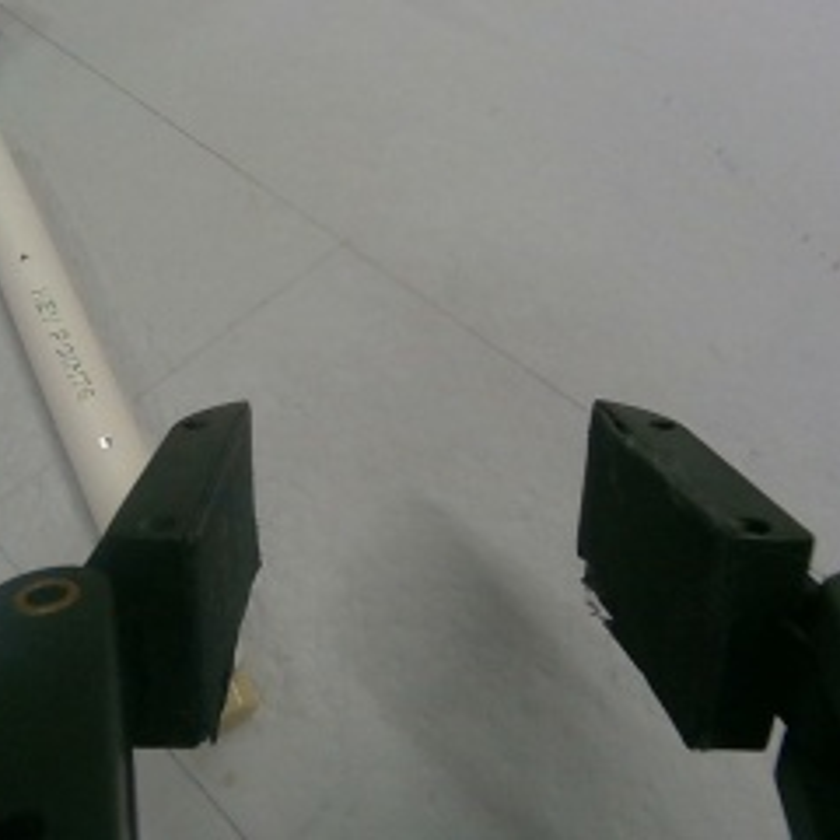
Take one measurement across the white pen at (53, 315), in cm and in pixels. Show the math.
True size ≈ 1.2 cm
Edge pixels: (20, 329), (79, 306)
Size in the image = sqrt((79 - 20)^2 + (329 - 306)^2) = 63 px
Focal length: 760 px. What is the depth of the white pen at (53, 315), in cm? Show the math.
Depth = focal length * true size / size in the image = 760 * 1.2 / 63 = 14.5 cm
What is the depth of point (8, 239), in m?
0.152
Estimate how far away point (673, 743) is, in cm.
11.4
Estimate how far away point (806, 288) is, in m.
0.163
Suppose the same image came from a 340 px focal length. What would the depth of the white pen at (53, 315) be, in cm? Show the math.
Depth = focal length * true size / size in the image = 340 * 1.2 / 63 = 6.5 cm
